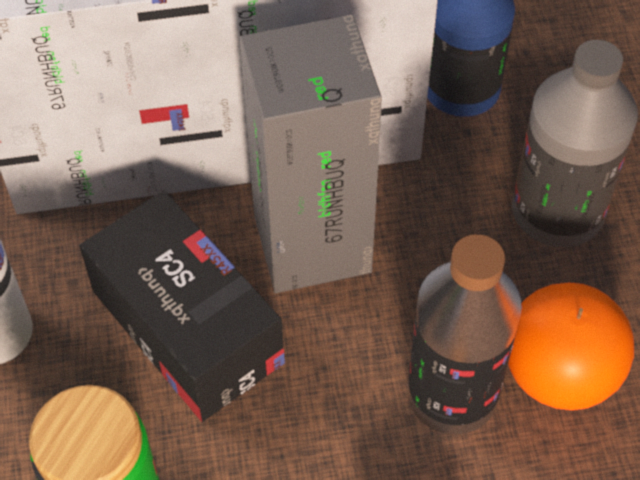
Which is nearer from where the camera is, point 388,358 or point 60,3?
point 60,3

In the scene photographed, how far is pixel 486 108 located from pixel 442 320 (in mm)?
296

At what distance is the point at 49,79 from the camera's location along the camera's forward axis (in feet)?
2.81

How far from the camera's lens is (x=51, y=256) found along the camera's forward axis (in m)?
0.96

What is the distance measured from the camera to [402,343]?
3.010 ft

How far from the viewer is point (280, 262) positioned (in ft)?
2.97

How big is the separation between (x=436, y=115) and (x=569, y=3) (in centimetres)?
16.4

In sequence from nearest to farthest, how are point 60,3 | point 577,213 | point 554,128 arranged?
point 60,3 < point 554,128 < point 577,213

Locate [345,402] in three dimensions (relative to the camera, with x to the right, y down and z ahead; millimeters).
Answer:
(17, 110, 894)

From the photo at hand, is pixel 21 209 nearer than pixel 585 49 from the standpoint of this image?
No

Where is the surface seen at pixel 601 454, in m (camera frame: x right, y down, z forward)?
(0.187, 0.142, 0.873)

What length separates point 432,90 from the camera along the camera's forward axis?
3.340 feet

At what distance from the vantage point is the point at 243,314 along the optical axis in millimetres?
856

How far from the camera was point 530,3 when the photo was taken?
1.09 m

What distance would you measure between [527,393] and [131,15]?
354 millimetres

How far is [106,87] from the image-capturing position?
872mm

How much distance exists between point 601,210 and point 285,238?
23.0 centimetres
